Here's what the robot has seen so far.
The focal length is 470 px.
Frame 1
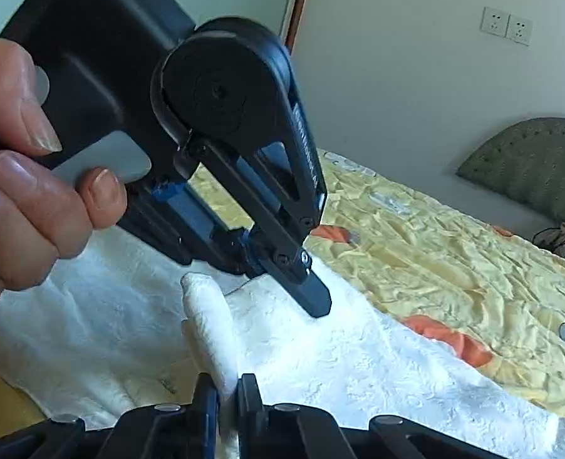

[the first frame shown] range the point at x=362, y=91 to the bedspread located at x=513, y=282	47.1 inches
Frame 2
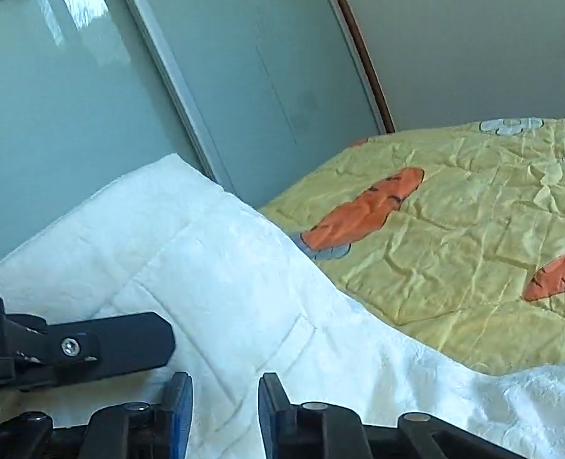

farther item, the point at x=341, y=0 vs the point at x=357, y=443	the point at x=341, y=0
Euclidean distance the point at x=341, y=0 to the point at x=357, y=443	62.2 inches
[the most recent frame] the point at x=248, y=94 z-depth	44.2 inches
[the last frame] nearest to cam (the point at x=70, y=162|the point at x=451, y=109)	the point at x=70, y=162
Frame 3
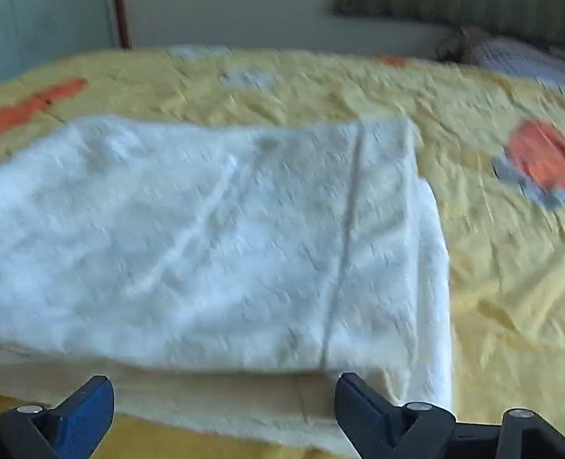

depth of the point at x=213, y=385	6.2 inches
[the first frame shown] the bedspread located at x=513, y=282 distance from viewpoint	20.2 inches
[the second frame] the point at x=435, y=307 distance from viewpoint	12.9 inches
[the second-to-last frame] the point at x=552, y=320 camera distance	10.6 inches
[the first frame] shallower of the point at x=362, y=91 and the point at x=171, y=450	the point at x=171, y=450
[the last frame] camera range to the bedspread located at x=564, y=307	8.6 inches
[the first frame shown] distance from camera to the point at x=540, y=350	14.2 inches
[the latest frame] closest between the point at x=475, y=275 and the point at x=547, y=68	the point at x=475, y=275
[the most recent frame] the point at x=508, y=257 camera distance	10.0 inches
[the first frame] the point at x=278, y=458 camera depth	3.4 inches
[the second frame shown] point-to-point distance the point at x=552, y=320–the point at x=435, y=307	3.5 inches
